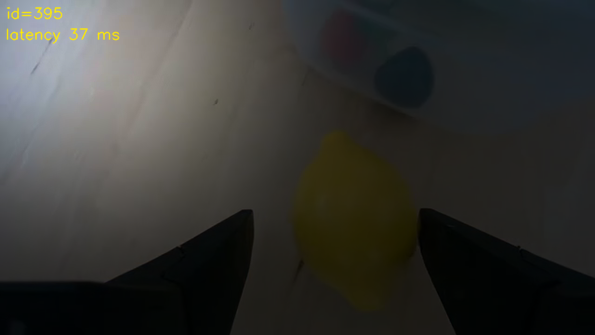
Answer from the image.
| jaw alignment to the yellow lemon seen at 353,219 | right by 0.3 in; up by 0.4 in |
